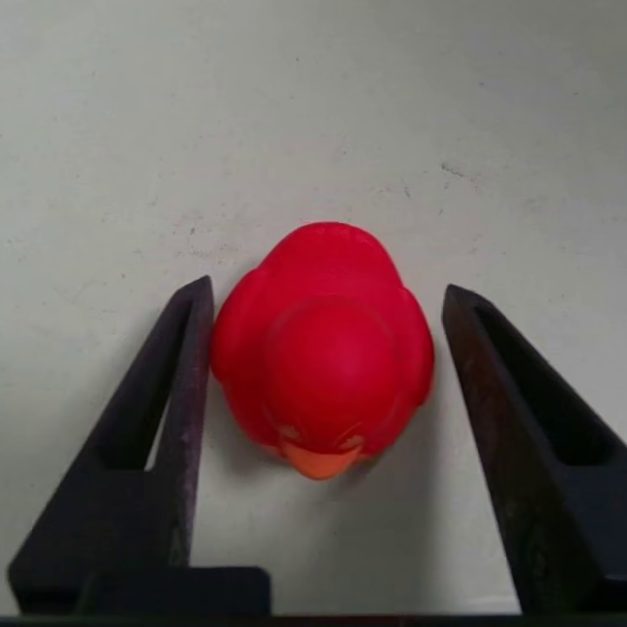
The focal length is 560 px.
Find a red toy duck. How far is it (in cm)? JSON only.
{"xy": [327, 348], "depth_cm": 10.0}
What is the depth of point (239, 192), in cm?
14.5
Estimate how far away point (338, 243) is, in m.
0.127
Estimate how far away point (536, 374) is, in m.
0.102
